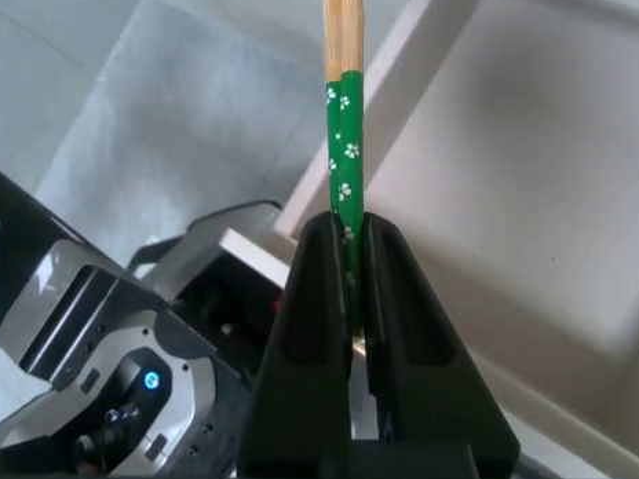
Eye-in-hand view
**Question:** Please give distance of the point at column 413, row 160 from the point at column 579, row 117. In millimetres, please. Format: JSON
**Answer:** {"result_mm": 165}

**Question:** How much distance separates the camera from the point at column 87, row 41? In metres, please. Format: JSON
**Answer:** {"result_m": 1.069}

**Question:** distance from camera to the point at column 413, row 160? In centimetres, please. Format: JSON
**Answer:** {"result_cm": 50.0}

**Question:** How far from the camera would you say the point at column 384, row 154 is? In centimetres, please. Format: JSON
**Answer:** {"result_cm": 49.3}

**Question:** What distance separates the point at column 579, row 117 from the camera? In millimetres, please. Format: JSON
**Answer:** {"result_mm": 437}

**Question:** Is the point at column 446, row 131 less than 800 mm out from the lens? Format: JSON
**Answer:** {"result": true}

